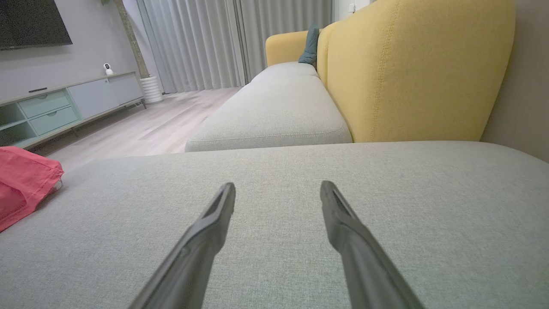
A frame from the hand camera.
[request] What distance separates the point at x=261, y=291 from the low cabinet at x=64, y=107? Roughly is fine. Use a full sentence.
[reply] The direct distance between the point at x=261, y=291 and the low cabinet at x=64, y=107 works out to 106 in.
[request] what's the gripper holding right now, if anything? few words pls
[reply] nothing, jaws are empty
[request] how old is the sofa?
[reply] Can't tell the sofa's age from a photo.
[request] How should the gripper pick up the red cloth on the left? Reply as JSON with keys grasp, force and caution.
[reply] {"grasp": "pinch a raised fold between the fingertips", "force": "light to moderate", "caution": "lift slowly and avoid pinching the seat fabric underneath"}
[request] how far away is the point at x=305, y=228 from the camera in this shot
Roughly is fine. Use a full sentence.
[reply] Relative to the camera, the point at x=305, y=228 sits at a depth of 10 in.
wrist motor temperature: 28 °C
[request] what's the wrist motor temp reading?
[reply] The wrist motor is reading 28 °C.
